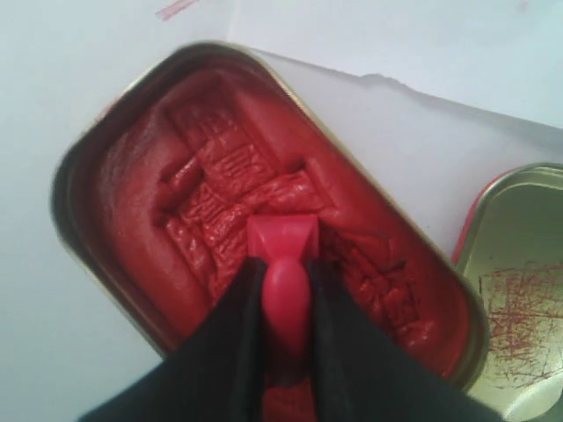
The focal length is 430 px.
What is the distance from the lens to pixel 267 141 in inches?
5.04

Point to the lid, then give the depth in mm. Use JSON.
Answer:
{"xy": [519, 265], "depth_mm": 188}

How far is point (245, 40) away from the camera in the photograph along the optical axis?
0.548 feet

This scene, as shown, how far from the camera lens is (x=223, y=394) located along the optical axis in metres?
0.06

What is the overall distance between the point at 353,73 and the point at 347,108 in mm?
14

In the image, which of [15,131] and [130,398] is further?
[15,131]

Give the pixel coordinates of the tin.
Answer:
(71, 198)

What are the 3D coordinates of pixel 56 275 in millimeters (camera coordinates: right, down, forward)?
(-94, 35, 184)

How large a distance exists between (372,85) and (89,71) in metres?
0.11

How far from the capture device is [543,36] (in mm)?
171

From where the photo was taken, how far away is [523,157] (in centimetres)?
18.1

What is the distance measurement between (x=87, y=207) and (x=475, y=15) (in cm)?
15.6

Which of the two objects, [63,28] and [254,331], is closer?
[254,331]

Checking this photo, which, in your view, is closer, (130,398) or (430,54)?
(130,398)

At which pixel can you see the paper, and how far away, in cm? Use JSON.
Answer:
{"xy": [431, 48], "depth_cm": 17.0}

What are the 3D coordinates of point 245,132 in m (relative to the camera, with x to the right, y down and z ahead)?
(-0.010, -0.018, 0.129)

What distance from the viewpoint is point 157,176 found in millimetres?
128

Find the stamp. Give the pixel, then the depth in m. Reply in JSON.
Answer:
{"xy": [281, 240], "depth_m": 0.106}

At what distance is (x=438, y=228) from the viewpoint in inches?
7.26

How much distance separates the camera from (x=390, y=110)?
174mm

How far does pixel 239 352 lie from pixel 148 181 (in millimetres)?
69
